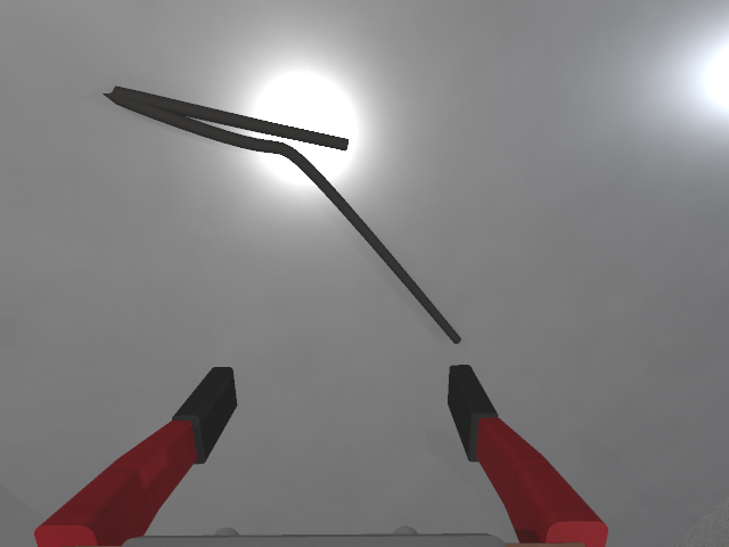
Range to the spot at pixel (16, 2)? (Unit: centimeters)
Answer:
15.4 cm.
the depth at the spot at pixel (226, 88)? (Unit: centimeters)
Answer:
18.1 cm.
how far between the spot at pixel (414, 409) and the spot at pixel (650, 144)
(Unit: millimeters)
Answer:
262 mm.
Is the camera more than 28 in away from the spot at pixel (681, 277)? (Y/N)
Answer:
N.
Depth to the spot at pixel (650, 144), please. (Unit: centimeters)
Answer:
23.3 cm.
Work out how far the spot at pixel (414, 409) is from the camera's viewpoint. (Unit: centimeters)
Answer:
30.7 cm.
